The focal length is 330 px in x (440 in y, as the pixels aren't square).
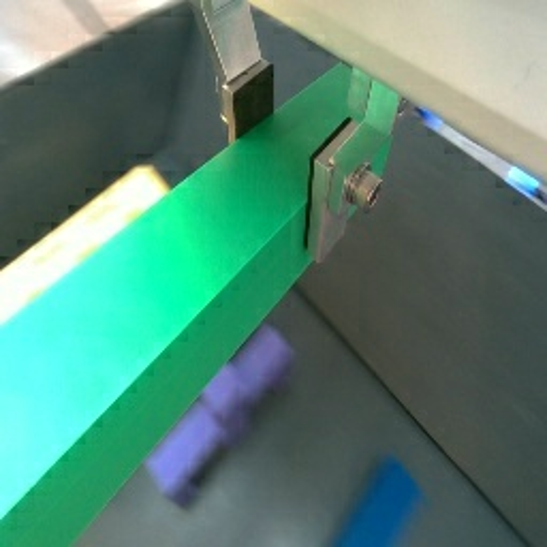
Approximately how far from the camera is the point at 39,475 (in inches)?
3.05

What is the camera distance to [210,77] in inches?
19.94

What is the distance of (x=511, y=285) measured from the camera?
32.4 centimetres

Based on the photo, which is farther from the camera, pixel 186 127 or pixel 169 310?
pixel 186 127

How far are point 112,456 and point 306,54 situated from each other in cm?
42.2

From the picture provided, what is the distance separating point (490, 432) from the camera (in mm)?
342

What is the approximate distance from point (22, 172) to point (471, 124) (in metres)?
0.524

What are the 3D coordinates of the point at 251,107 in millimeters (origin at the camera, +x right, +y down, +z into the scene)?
(-7, -53, 143)

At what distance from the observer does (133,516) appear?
0.338 m

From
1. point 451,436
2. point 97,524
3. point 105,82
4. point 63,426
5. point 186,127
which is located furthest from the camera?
point 186,127

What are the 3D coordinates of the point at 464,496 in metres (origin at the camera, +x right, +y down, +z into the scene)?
(0.211, 0.180, 0.354)

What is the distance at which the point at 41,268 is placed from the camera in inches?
16.04

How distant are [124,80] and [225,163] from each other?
43.2 centimetres

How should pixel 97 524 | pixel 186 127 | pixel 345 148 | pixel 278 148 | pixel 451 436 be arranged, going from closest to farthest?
pixel 345 148 → pixel 278 148 → pixel 97 524 → pixel 451 436 → pixel 186 127

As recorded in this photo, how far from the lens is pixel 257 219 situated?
0.122 metres

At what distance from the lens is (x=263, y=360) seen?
0.343 meters

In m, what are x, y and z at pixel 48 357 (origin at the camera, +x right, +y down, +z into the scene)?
(-0.061, 0.018, 0.092)

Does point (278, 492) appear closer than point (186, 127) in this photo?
Yes

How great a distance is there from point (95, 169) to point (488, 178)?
1.684ft

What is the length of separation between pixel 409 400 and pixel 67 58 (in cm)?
52.7

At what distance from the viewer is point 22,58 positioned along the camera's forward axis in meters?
0.484

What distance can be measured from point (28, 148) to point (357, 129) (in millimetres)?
467

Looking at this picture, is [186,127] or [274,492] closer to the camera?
[274,492]
